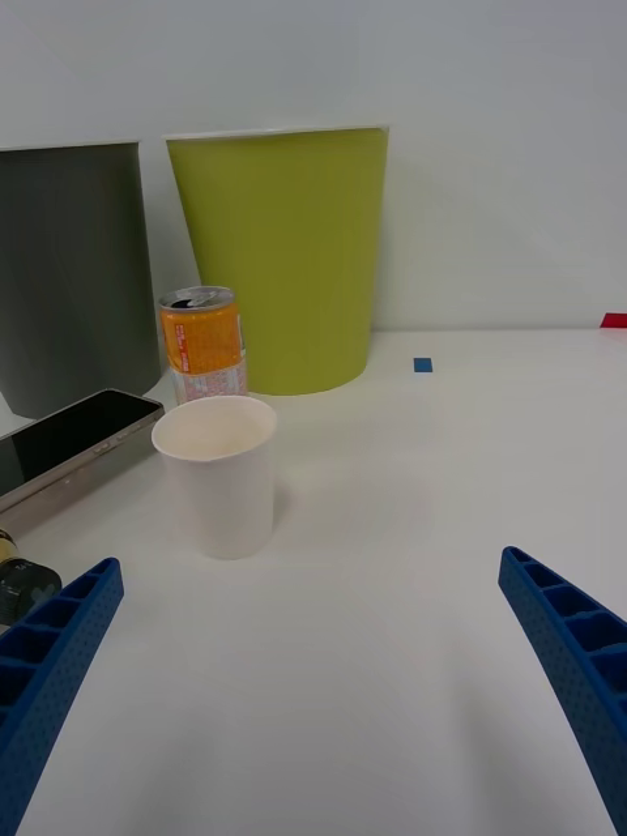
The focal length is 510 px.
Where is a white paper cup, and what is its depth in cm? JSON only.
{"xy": [221, 468], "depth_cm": 26.8}
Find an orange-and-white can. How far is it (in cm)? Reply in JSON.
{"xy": [203, 337], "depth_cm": 33.2}
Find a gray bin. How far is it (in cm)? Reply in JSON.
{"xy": [77, 291], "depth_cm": 42.8}
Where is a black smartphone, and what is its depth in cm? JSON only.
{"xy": [29, 460], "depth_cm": 34.7}
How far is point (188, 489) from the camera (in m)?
0.279
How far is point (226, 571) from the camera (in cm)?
30.6
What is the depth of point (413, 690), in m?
0.236
